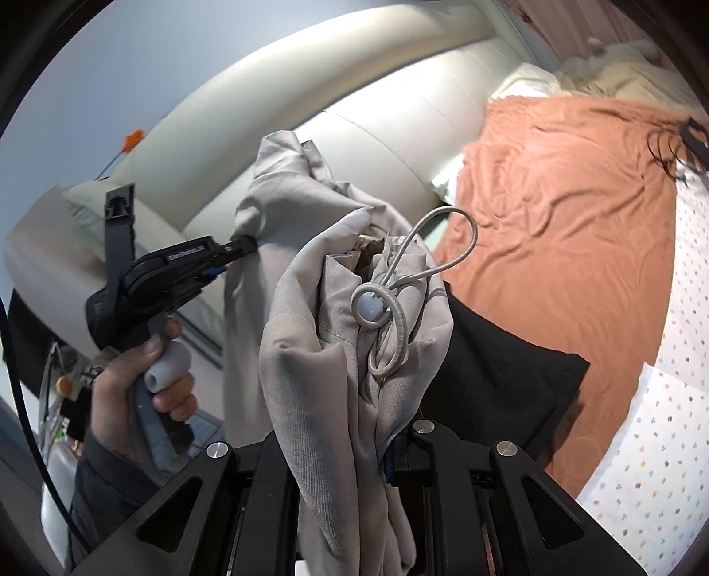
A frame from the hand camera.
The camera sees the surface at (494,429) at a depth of 0.213m.
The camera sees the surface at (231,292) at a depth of 0.212m.
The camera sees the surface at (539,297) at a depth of 0.372m.
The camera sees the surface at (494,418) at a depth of 0.220m.
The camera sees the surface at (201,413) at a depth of 0.360m.
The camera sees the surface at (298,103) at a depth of 0.497m.
